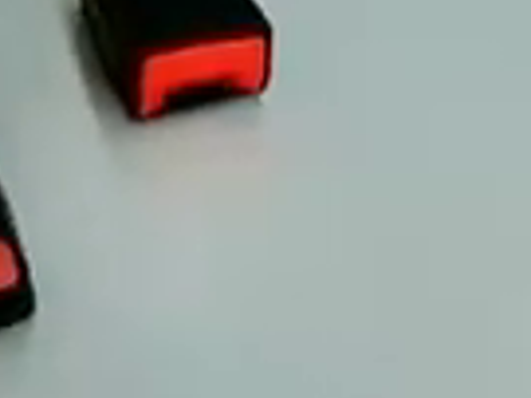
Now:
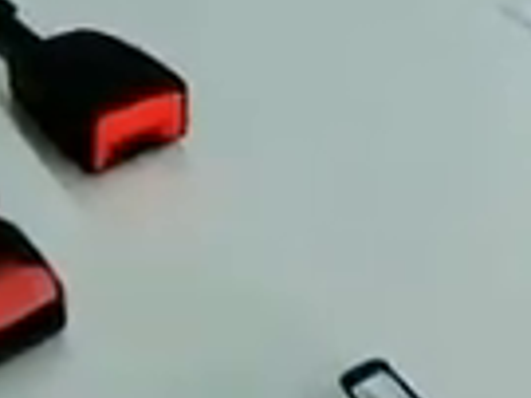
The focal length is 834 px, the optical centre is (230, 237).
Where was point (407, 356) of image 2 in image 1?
out of view
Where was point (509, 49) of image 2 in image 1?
out of view
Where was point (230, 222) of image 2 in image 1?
[290, 215]
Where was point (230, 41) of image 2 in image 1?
out of view
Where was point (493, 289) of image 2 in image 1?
out of view
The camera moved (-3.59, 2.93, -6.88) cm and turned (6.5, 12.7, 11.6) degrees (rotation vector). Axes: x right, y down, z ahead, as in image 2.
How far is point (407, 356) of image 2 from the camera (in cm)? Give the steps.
Same point in image 1: out of view, so can't triangulate
Depth by eye ≈ 28.2 cm
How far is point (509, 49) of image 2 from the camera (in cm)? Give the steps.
Same point in image 1: out of view, so can't triangulate
Depth by eye ≈ 45.8 cm
